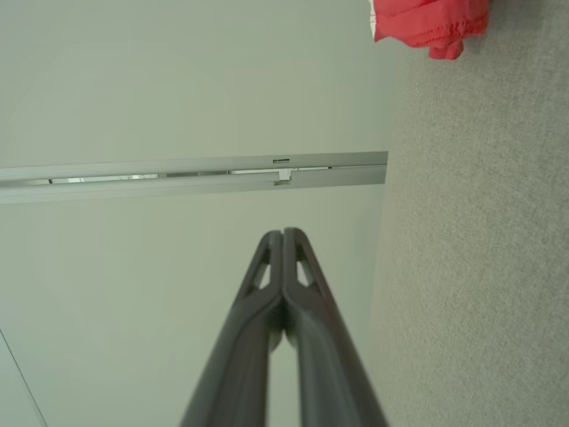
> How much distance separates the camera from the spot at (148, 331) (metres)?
0.53 m
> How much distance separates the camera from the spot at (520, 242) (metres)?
0.17 m
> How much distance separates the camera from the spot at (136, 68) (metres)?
0.38 m
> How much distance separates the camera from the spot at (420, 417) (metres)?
0.30 m
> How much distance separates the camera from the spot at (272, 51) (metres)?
0.39 m
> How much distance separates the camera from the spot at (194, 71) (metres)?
0.39 m
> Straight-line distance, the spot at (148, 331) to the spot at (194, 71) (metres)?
0.37 m
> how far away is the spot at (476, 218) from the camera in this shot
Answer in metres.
0.20 m
